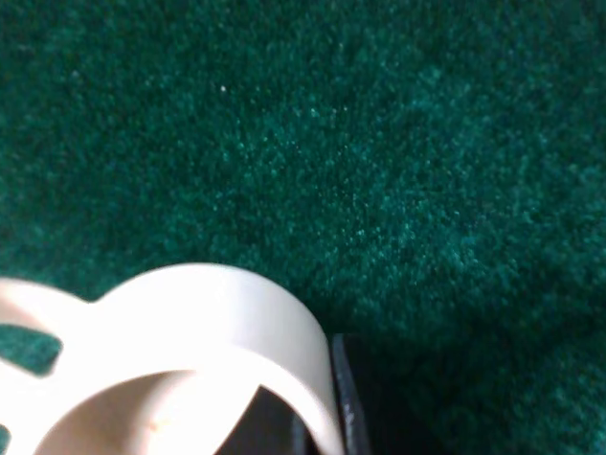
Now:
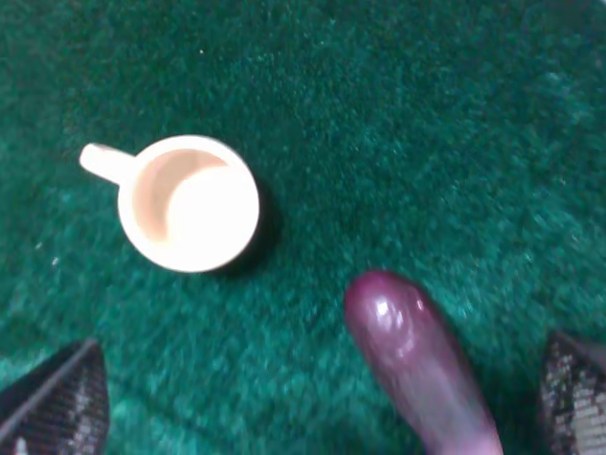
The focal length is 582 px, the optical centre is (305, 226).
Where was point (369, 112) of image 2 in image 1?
[465, 217]
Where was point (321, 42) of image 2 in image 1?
[413, 101]
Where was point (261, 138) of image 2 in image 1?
[295, 232]
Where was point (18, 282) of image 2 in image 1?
out of view
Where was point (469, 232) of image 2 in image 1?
[577, 408]
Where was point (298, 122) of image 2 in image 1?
[355, 216]
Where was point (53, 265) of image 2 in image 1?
out of view
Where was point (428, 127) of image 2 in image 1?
[550, 252]
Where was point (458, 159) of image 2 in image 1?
[583, 303]
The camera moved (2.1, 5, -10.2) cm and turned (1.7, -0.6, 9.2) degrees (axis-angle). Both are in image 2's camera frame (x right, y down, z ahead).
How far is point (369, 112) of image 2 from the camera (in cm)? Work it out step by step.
Same point in image 1: (465, 217)
Lens distortion: small
Corrected for the turn = (465, 217) rotated by (-1.7, 0.6, -9.2) degrees = (469, 208)
Parallax in x = 469 − 369 = 100 px
Pixels from centre = 469 − 305 = 164 px
Depth = (focal length × move right − pixels from centre × move ahead) / parallax = (582 × 2.1 − 164 × (-10.2)) / 100 = (1222.2 − (-1672.8)) / 100 = 2895 / 100 = 28.9 cm
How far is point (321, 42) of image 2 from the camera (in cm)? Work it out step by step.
Same point in image 1: (413, 101)
Lens distortion: small
Corrected for the turn = (413, 101) rotated by (-1.7, 0.6, -9.2) degrees = (399, 103)
Parallax in x = 399 − 321 = 78 px
Pixels from centre = 399 − 305 = 94 px
Depth = (focal length × move right − pixels from centre × move ahead) / parallax = (582 × 2.1 − 94 × (-10.2)) / 78 = (1222.2 − (-958.8)) / 78 = 2181 / 78 = 28.0 cm
